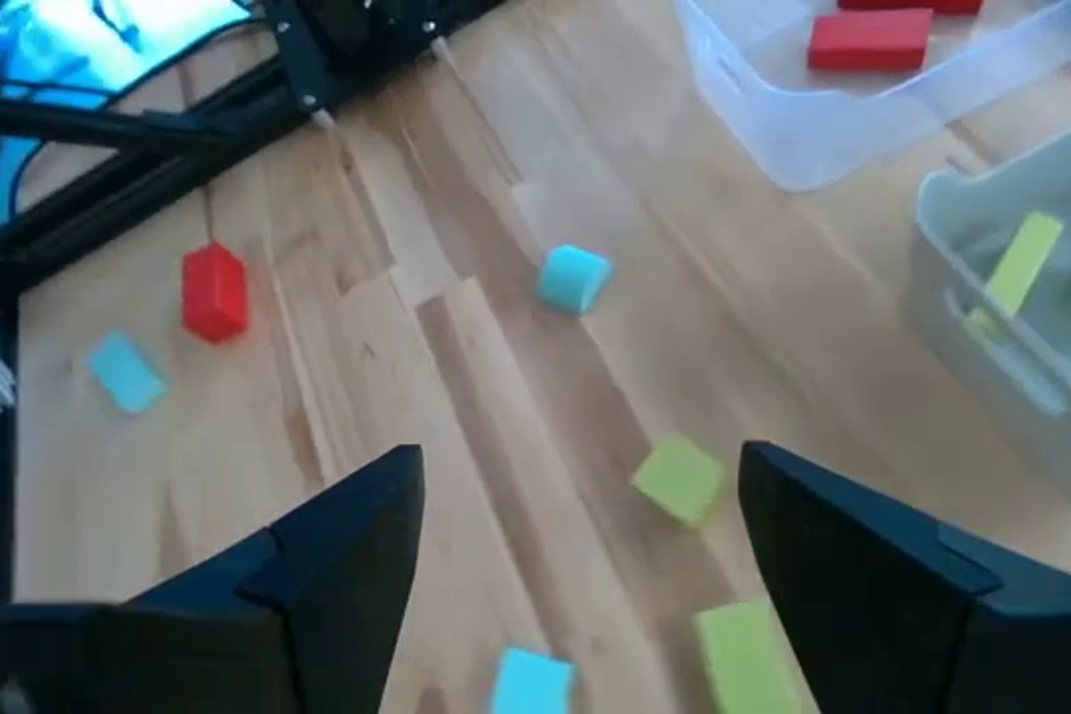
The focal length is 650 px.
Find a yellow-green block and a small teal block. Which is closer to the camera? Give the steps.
Yellow-green block: pixel (681, 473), depth: about 28.7 cm
Small teal block: pixel (576, 268), depth: about 36.7 cm
Compare the depths: 28.7 < 36.7
Closer: yellow-green block
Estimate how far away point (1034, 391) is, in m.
0.239
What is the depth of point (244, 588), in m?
0.061
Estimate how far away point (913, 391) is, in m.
0.301
